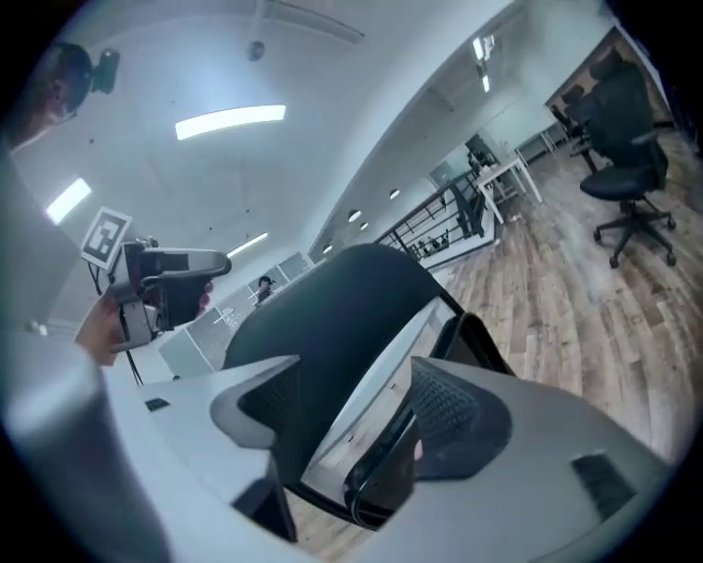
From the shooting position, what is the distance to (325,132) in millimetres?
2533

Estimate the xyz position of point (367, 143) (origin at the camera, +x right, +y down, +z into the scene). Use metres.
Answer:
(0.235, -2.213, 2.315)

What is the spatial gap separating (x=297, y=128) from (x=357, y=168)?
4.806ft

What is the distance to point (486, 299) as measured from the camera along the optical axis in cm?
120.9

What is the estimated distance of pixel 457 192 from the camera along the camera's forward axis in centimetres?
198.8

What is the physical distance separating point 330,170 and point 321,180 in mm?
388

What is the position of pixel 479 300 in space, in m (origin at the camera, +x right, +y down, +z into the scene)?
(1.133, 0.220, 1.267)

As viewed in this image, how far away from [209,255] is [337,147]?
3.473 m

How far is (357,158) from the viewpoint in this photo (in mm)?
2608

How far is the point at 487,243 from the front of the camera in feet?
6.253

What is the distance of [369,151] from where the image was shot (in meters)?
2.379

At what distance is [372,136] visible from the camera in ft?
7.169

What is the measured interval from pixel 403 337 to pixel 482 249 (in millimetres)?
2466

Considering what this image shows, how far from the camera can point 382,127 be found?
6.525 ft
